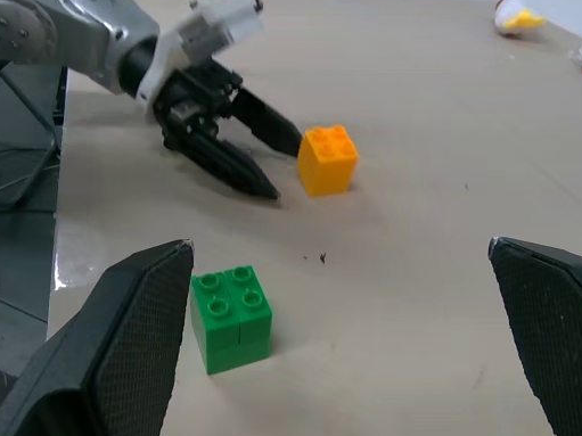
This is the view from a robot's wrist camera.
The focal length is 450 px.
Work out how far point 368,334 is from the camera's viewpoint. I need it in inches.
Approximately 9.3 in
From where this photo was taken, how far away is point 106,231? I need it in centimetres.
Approximately 27.4 cm
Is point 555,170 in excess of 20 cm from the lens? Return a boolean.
True
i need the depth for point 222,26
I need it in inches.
Approximately 10.5 in
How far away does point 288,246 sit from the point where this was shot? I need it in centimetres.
Approximately 27.9 cm
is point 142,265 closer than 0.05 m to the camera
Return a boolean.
False
